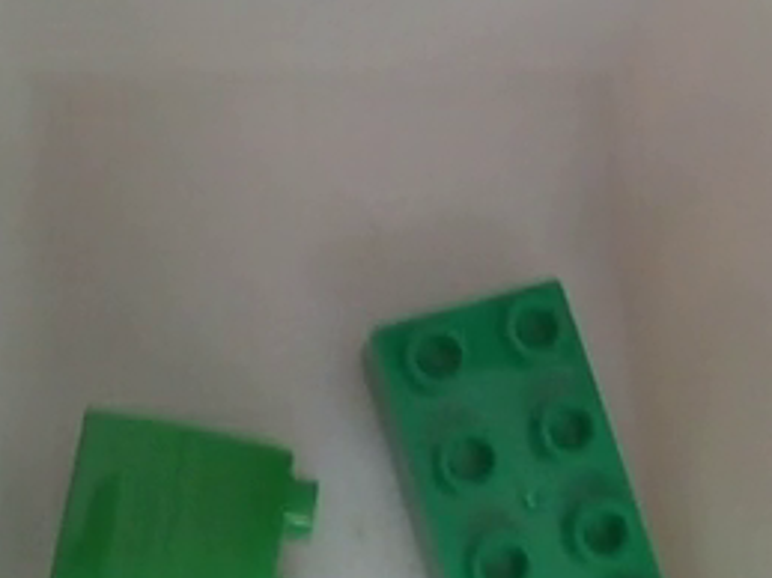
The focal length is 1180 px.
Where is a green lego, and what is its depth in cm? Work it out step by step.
Pixel: (177, 516)
Edge pixels: (63, 527), (275, 559)
Span in pixels = √((275 - 63)² + (559 - 527)²) = 214 px
Actual span ≈ 2.9 cm
Distance from the camera = focal length · actual span / span in pixels = 1180 · 2.9 / 214 = 16.0 cm
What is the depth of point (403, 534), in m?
0.19
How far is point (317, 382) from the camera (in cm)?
19.5
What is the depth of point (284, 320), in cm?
19.6
